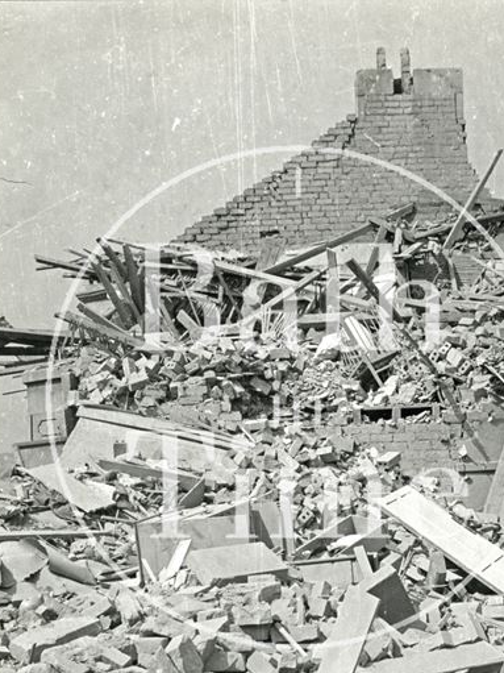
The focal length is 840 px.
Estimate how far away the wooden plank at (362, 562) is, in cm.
741.4
